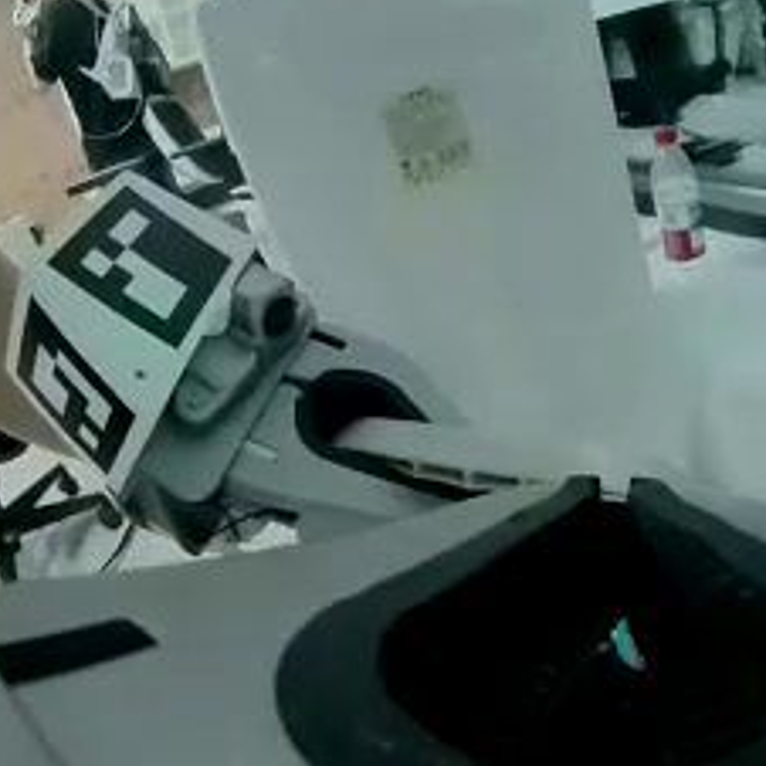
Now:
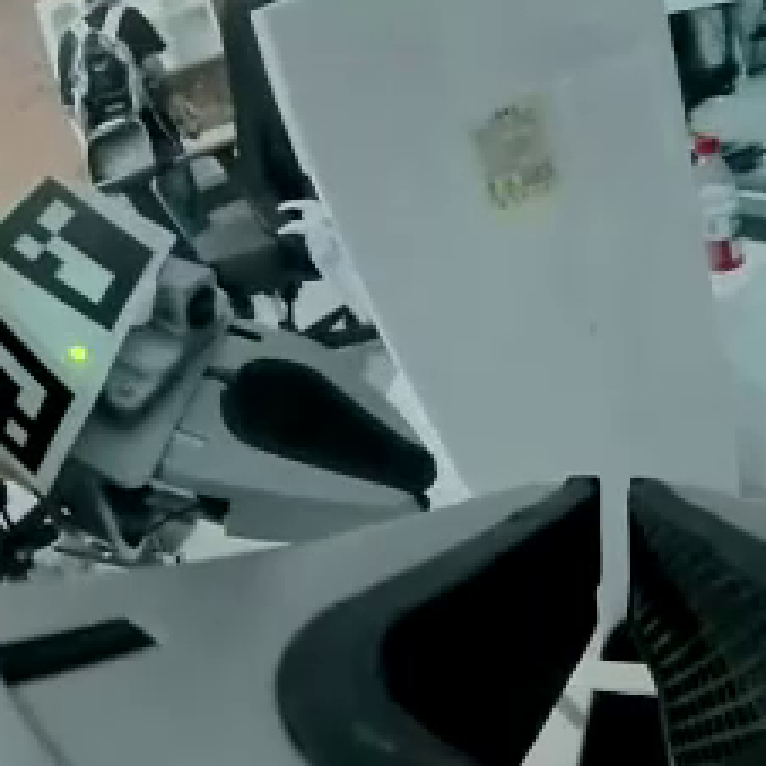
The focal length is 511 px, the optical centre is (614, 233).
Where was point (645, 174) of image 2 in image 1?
[569, 154]
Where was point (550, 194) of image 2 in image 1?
[466, 173]
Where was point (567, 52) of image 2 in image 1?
[485, 36]
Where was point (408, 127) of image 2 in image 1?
[326, 108]
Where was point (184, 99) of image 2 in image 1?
[180, 98]
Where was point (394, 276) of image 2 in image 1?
[316, 249]
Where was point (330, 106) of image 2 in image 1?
[253, 90]
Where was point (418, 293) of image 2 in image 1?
[340, 266]
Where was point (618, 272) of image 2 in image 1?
[545, 253]
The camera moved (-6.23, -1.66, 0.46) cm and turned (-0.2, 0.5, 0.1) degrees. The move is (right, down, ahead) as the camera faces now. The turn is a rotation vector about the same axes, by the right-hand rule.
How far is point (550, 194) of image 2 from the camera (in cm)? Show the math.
Match in image 1: (466, 173)
Lens distortion: small
Corrected for the turn = (466, 173) rotated by (0.2, -0.5, -0.1) degrees = (461, 171)
Shift in x = 461 - 550 = -89 px
Pixels from centre = 461 - 614 = -153 px
Depth = (focal length · move right - pixels from centre · move ahead) / shift = (511 · (-6.23) - (-153) · 0.46) / (-89) = (-3183.53 - (-70.38)) / (-89) = -3113.15 / (-89) = 35.0 cm
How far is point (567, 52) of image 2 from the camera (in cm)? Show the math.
Match in image 1: (485, 36)
Lens distortion: too large to triangulate
Depth by eye ≈ 33.7 cm
